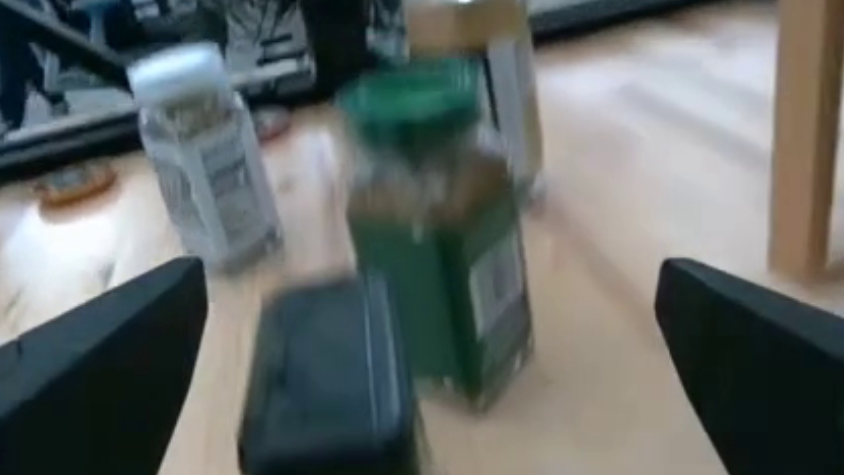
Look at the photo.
Query: moving the gripper 4 centimeters forward: do the fingertips end up past the green-lidded jar at <433, 220>?
[1] No
[2] Yes
Result: 1
Query: the spot where the green lid at <410, 106> is: what camera-relative move (left/right, up/down, forward/back) gets the green-lidded jar at <433, 220> there?
[1] 0.7 centimeters left, 3.1 centimeters up and 0.7 centimeters back
[2] 0.7 centimeters left, 3.1 centimeters down and 0.7 centimeters back
Result: 1
